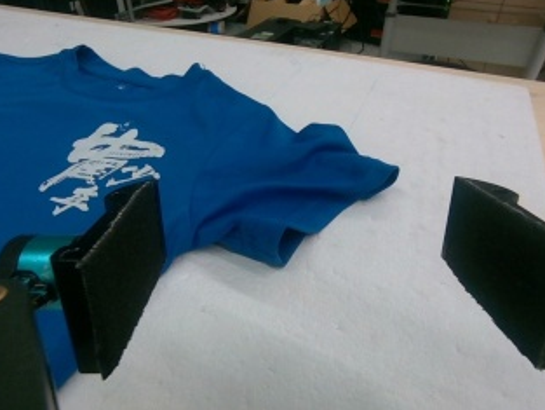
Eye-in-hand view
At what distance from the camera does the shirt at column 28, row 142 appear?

25.1 cm

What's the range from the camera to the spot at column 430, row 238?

18.7 cm

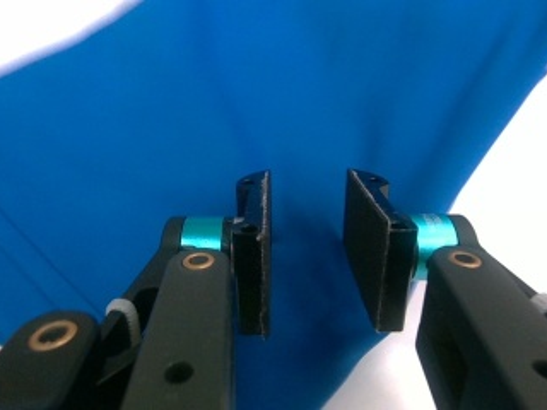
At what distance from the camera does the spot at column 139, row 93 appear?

16.7 cm

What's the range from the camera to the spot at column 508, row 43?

16.3 cm

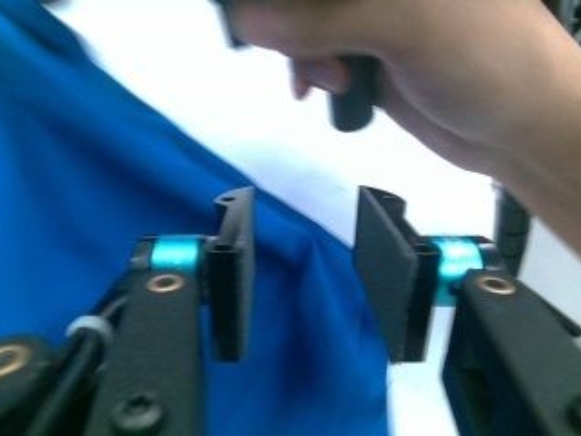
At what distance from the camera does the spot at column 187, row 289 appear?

6.9 cm

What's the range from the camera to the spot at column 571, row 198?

15.2 cm

